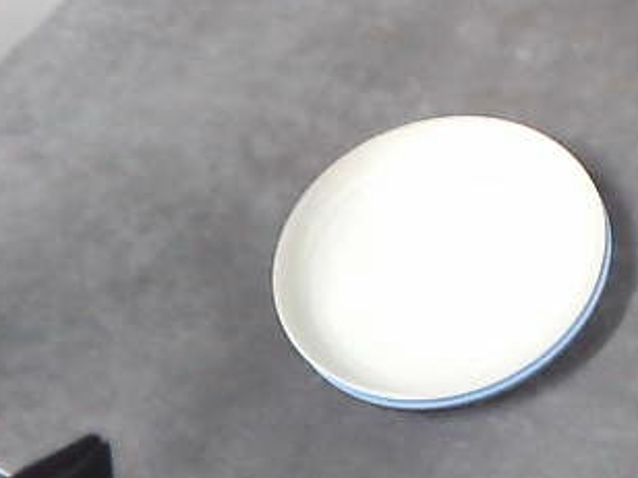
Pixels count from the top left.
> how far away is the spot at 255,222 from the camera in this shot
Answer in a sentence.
From the lens, the spot at 255,222 is about 0.670 m away.
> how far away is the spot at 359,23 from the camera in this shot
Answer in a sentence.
From the lens, the spot at 359,23 is about 0.772 m away.
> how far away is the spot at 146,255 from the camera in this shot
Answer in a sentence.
From the lens, the spot at 146,255 is about 0.692 m away.
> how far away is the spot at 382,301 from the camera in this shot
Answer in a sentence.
From the lens, the spot at 382,301 is about 0.567 m away.
